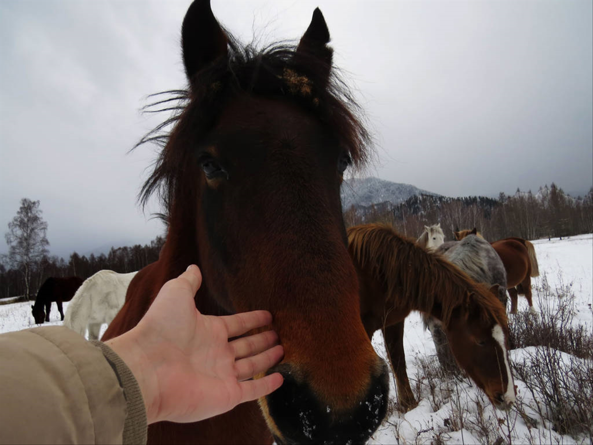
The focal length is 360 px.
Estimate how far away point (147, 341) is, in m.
0.836
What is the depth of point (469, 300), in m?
1.983
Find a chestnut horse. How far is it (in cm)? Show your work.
Location: (434, 297)
Edge pixels: (347, 231), (513, 384)
Span in the image = sqrt((513 - 347)**2 + (384 - 231)**2) = 226 px
Real span ~ 130.5 cm
Depth = focal length * real span / span in the image = 360 * 130.5 / 226 = 207.9 cm
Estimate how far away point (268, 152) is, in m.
0.957
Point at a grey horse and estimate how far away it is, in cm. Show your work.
Location: (478, 271)
Edge pixels: (441, 365), (482, 238)
Span in the image = sqrt((482 - 441)**2 + (365 - 238)**2) = 133 px
Real span ~ 119.8 cm
Depth = focal length * real span / span in the image = 360 * 119.8 / 133 = 324.3 cm
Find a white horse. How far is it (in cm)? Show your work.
Location: (97, 302)
Edge pixels: (73, 330), (131, 271)
Span in the image = sqrt((131 - 73)**2 + (330 - 271)**2) = 83 px
Real span ~ 91.2 cm
Depth = focal length * real span / span in the image = 360 * 91.2 / 83 = 395.6 cm
